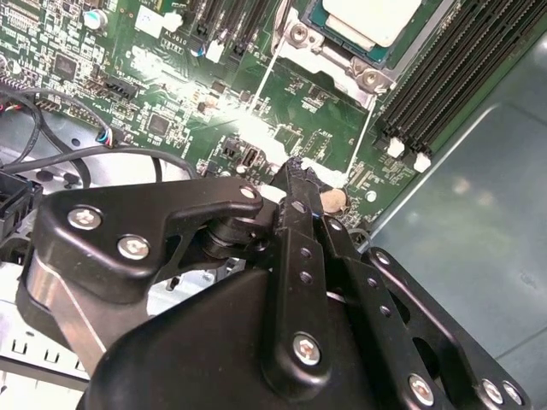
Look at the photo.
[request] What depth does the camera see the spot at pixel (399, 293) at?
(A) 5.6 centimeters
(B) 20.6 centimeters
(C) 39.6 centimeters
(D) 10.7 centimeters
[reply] (D)
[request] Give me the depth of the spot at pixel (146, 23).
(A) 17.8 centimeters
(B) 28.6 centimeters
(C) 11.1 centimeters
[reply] (A)
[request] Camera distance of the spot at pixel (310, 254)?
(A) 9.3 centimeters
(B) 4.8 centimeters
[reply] (A)
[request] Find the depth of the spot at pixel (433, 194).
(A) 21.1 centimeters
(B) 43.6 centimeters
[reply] (A)
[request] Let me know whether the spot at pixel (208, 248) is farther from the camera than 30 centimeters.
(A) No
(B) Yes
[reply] (A)
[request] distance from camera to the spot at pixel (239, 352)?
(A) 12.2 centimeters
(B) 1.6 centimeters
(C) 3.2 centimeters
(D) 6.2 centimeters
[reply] (D)
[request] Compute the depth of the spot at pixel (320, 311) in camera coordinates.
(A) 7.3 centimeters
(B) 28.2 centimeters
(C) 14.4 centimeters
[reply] (A)
